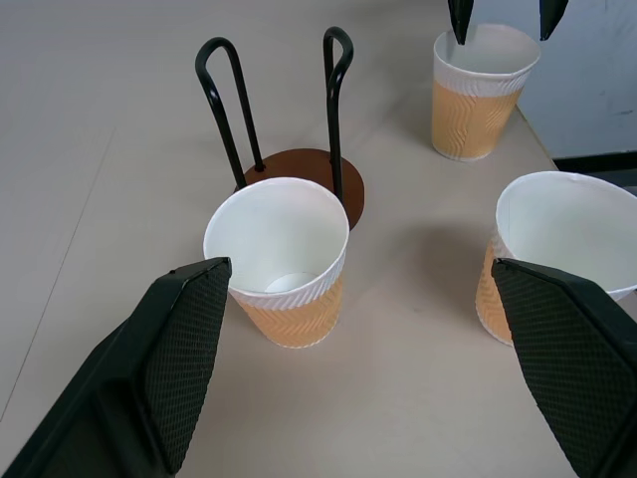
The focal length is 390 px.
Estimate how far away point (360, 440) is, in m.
0.215
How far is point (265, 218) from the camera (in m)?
0.226
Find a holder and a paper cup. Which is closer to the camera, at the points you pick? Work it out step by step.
Holder: pixel (321, 171), depth ≈ 32.3 cm
Paper cup: pixel (481, 75), depth ≈ 25.9 cm
Depths: 25.9 < 32.3
Closer to the camera: paper cup
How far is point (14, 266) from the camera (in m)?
0.307
